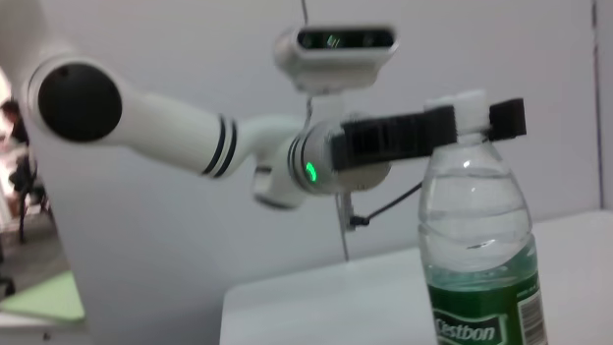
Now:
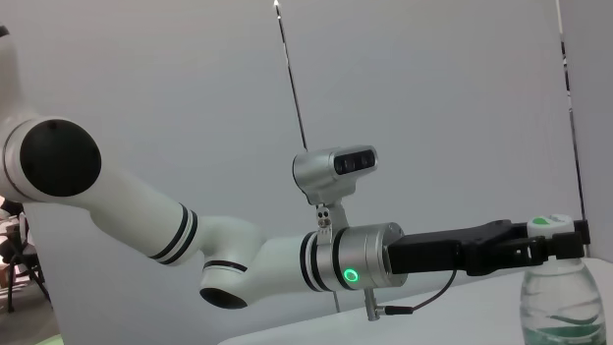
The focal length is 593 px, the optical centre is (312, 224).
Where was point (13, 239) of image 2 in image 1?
[23, 169]
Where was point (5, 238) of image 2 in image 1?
[15, 167]
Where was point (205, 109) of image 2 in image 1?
[213, 52]
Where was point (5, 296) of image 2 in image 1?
[16, 228]
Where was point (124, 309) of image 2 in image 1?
[133, 255]
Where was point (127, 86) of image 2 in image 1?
[131, 27]
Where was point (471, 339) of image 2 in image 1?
hidden
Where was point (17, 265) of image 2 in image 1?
[27, 195]
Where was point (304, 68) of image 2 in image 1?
[315, 8]
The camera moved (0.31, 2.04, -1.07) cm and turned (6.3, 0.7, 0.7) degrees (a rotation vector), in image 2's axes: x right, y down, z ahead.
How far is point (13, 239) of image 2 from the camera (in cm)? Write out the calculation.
Same point in image 1: (23, 169)
Lens distortion: small
Corrected for the turn = (23, 169) rotated by (-6.3, -0.7, -0.7) degrees = (15, 238)
Parallax in x = 15 - 13 = 2 px, too small to triangulate
Depth by eye: about 518.6 cm
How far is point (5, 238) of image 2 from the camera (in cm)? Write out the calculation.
Same point in image 1: (15, 167)
Lens distortion: small
Corrected for the turn = (15, 167) rotated by (-6.3, -0.7, -0.7) degrees = (7, 236)
Parallax in x = 7 - 5 = 2 px, too small to triangulate
Depth by eye: about 518.5 cm
